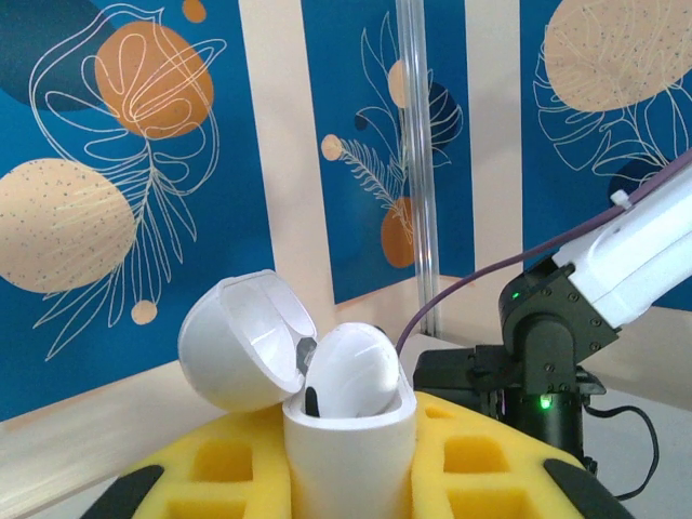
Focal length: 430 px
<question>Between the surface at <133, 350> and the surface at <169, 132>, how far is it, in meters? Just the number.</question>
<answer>0.325</answer>
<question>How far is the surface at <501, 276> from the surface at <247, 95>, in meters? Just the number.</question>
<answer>0.606</answer>
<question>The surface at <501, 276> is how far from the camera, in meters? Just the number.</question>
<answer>0.888</answer>
